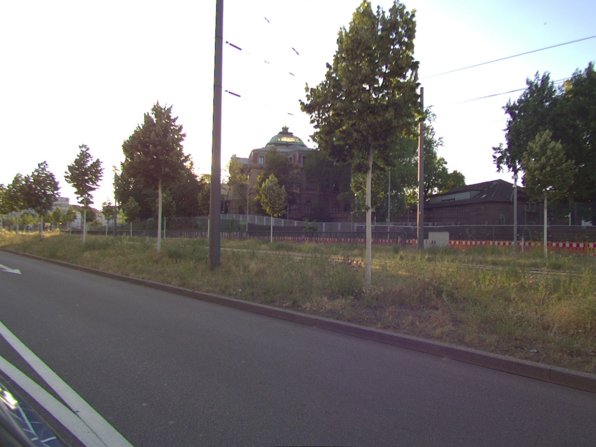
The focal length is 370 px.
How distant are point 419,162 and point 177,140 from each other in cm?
1375

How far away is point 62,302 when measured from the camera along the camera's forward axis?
7655 mm

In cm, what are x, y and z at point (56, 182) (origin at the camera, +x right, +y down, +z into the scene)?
(-1859, -307, 2952)

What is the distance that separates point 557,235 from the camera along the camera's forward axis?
2942 centimetres

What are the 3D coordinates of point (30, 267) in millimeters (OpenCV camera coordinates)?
(-10540, 1672, 15140)

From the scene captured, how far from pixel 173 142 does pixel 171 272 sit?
5660 mm

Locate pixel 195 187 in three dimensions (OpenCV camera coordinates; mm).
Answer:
(-20352, -6932, 75165)

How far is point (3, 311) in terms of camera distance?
7.01 meters

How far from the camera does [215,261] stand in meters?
11.7

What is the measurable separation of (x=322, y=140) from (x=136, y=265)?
29.4 feet

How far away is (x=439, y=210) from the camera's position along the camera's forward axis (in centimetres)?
6986

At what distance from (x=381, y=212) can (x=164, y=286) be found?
4748cm

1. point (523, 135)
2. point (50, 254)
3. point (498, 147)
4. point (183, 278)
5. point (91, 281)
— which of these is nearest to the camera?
point (183, 278)

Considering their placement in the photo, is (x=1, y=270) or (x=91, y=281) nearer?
(x=91, y=281)

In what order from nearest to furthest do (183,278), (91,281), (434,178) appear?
(183,278) → (91,281) → (434,178)

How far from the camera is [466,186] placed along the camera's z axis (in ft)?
251

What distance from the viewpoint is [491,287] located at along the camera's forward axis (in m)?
7.55

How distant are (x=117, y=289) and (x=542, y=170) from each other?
17.9m

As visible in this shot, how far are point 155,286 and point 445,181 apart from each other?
74.2 m

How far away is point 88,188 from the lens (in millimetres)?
22015

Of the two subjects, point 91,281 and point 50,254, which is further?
point 50,254

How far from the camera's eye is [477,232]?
34018 millimetres

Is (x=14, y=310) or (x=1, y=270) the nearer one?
(x=14, y=310)
